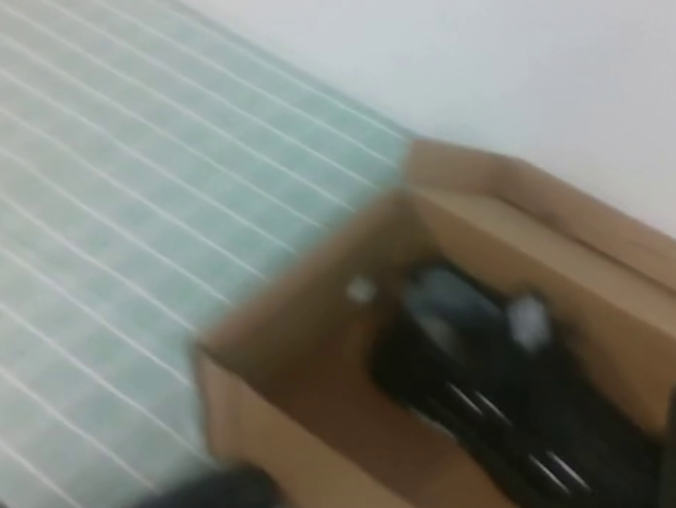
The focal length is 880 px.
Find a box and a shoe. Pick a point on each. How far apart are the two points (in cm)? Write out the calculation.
Box: at (659, 315), depth ≈ 61.8 cm
Shoe: at (477, 361), depth ≈ 64.0 cm
Offset in the image plane ≈ 13.0 cm
Depth offset = 64.0 - 61.8 = 2.2 cm
Total distance = √(offset in the image plane² + depth offset²) = √(13.0² + 2.2²) = 13.2 cm
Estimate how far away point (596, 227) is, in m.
0.690
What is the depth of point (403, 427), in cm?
65.9
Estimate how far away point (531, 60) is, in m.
0.706
